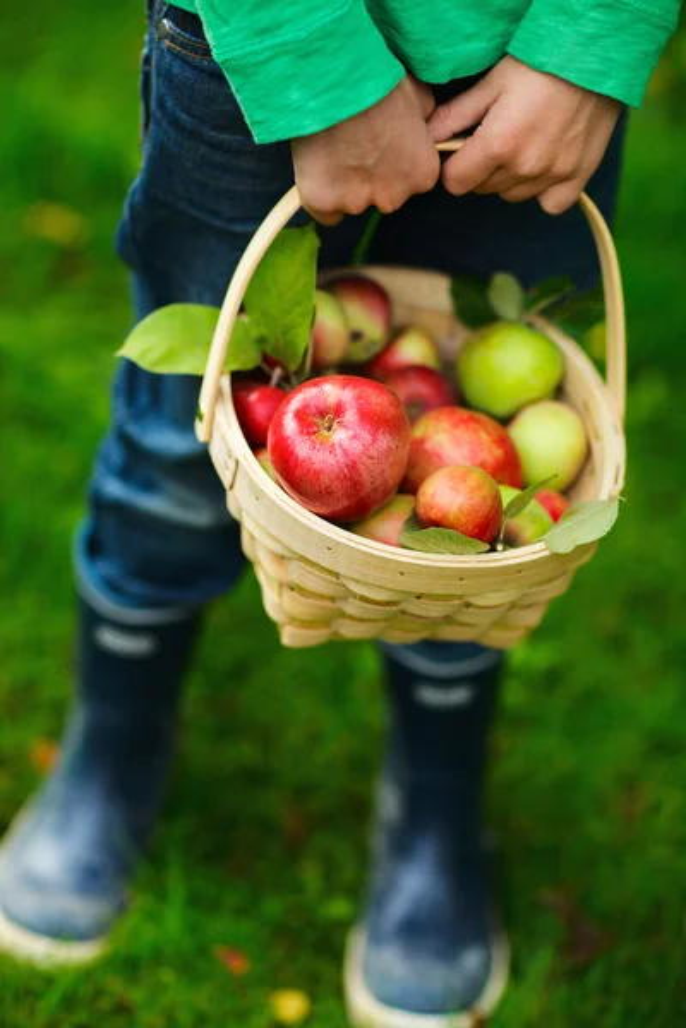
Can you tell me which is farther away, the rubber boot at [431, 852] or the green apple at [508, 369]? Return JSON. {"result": "rubber boot"}
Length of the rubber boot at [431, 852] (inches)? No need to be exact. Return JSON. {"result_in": 10}
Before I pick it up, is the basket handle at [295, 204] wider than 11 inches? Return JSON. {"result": false}
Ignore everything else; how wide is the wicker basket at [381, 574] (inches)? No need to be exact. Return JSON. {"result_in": 9}
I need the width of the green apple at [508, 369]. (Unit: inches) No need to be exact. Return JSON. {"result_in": 2}
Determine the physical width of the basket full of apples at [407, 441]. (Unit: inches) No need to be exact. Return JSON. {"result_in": 10}
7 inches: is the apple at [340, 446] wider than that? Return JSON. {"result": false}
